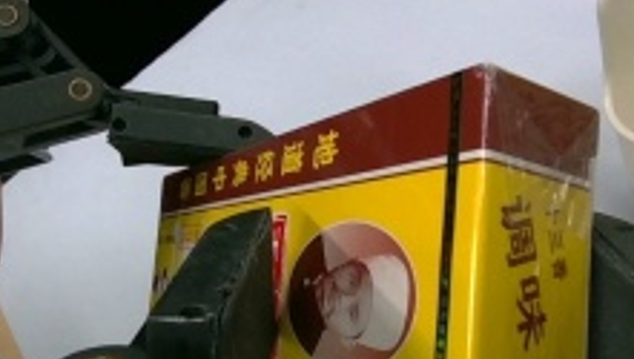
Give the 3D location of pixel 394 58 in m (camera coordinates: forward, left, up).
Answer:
(0.374, -0.047, 0.072)

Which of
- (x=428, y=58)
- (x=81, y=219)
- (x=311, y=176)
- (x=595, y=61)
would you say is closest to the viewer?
(x=311, y=176)

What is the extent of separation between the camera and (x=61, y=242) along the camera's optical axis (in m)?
0.41

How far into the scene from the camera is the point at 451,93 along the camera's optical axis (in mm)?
89

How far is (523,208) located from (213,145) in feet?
0.25

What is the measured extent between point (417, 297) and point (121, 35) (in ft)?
4.61

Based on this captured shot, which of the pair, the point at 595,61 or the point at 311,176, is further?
the point at 595,61

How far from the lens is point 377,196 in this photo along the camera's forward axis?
99 mm

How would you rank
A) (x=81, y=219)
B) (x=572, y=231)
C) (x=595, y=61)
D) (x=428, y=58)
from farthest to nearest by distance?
(x=81, y=219), (x=428, y=58), (x=595, y=61), (x=572, y=231)

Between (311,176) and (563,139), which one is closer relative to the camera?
(563,139)

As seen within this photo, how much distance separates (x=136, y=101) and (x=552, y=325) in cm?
10.0

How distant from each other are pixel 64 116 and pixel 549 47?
262mm

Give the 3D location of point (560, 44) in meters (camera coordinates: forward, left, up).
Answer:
(0.322, -0.129, 0.071)

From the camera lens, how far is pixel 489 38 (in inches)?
13.73

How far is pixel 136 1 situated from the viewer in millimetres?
1367

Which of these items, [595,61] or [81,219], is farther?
[81,219]

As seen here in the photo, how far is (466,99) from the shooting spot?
0.09 metres

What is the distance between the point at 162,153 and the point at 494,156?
89 mm

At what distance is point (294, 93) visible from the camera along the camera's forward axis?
1.300ft

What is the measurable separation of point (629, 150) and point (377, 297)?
162 mm

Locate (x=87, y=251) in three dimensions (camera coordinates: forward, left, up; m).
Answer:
(0.389, 0.139, -0.044)

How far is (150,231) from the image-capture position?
0.37 m

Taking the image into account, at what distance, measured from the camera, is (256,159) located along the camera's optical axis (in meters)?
0.13
